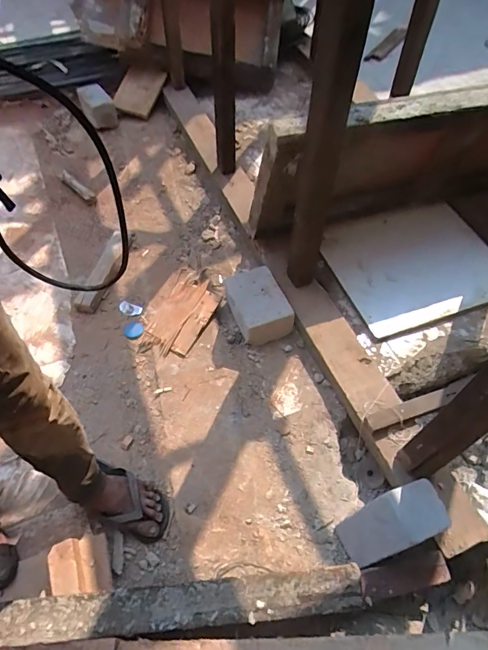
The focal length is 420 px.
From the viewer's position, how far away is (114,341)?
47.84 inches

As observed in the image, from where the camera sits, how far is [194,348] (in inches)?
46.18

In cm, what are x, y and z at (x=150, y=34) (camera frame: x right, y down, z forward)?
(-33.9, -105.2, 158.4)

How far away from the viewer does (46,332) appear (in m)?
1.223

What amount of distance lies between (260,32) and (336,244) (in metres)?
0.943

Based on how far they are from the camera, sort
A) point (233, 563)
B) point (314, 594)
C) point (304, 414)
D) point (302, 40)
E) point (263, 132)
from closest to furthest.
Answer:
1. point (314, 594)
2. point (233, 563)
3. point (304, 414)
4. point (263, 132)
5. point (302, 40)

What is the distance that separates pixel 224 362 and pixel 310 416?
27.9 centimetres

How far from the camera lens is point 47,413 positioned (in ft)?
2.143

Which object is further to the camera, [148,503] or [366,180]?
[366,180]

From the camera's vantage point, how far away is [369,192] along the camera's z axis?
127.2 centimetres

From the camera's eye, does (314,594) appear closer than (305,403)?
Yes

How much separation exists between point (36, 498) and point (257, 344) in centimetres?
67.7

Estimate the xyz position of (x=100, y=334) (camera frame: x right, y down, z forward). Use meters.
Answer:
(-0.418, 0.032, 1.228)

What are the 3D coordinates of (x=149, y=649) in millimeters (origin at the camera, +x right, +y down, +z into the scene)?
(-95, 325, 407)

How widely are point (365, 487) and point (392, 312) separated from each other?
0.520 metres

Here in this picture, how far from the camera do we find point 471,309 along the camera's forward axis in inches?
50.80

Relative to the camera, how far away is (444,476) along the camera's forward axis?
937mm

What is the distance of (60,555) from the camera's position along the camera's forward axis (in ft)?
2.686

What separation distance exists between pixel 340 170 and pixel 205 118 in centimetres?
69.2

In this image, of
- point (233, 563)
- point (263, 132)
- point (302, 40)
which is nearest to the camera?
point (233, 563)

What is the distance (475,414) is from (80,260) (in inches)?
47.12

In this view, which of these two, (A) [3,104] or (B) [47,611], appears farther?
(A) [3,104]

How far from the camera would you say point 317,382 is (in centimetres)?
114.4
